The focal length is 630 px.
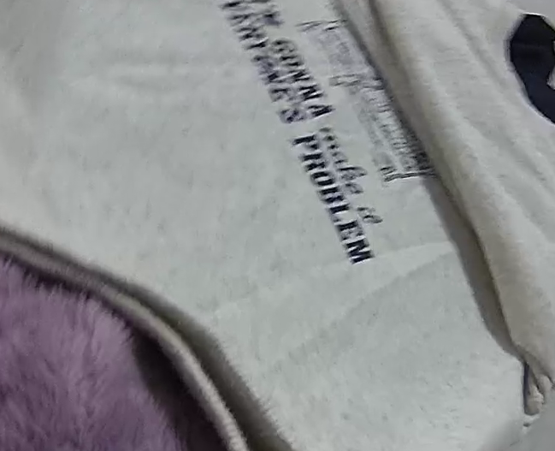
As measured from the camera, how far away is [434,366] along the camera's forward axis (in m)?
0.374

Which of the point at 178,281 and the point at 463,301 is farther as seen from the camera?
the point at 463,301

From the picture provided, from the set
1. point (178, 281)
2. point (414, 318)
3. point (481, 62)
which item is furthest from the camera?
point (481, 62)

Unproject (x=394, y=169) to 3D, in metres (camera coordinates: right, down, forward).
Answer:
(0.080, -0.039, 0.436)

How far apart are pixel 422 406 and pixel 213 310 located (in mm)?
140

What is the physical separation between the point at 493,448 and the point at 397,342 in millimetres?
98

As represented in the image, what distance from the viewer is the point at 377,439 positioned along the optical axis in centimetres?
32.6

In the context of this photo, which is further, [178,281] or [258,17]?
[258,17]

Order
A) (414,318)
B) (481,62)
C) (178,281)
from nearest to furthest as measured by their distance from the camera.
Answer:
1. (178,281)
2. (414,318)
3. (481,62)

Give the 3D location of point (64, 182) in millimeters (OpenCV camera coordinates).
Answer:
(-101, -22, 293)

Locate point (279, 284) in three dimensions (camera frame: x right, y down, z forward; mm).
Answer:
(1, 31, 337)

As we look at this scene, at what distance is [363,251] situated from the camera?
38.3 cm

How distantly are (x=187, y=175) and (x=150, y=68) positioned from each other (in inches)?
2.82

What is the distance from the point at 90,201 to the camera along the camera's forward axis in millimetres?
297

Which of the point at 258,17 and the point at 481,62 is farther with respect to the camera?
the point at 481,62

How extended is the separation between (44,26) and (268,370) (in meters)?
0.220

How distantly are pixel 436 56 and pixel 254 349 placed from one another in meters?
0.302

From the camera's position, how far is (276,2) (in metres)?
0.450

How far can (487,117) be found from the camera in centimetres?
48.5

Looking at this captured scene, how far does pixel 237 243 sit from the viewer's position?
335 millimetres

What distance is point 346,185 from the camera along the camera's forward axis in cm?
40.3

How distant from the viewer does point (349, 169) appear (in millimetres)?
411

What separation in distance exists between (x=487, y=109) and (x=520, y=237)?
0.374 ft
